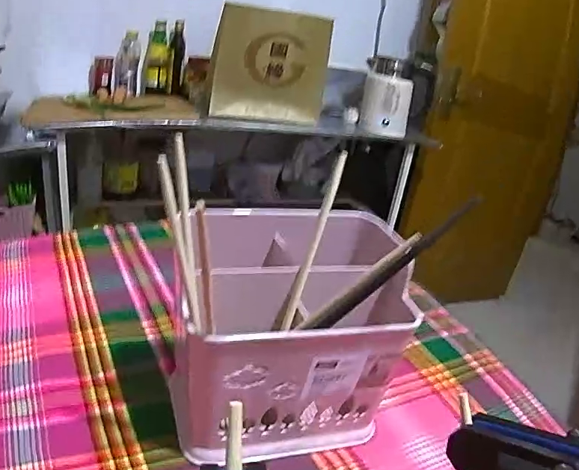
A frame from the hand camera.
What is the distance between the camera and the surface at x=25, y=362, in cm? Return JSON. -> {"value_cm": 32.3}
Judging by depth only, is the surface at x=212, y=212 nearer to the viewer than the surface at x=329, y=129? Return JSON. -> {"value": true}
distance from camera to the surface at x=19, y=341, in cm? Return JSON. -> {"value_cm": 34.5}
Range to the surface at x=417, y=467, in cm? Return JSON. -> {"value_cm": 29.8}
Taking 110 centimetres as the threshold, is the surface at x=131, y=293 beyond it from the camera? Return JSON. -> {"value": false}
distance camera the surface at x=31, y=154
[cm] Return JSON. -> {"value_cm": 96.0}
How far is the surface at x=19, y=341 located from the surface at x=417, y=467, in cm? Return JSON. -> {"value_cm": 34.6}
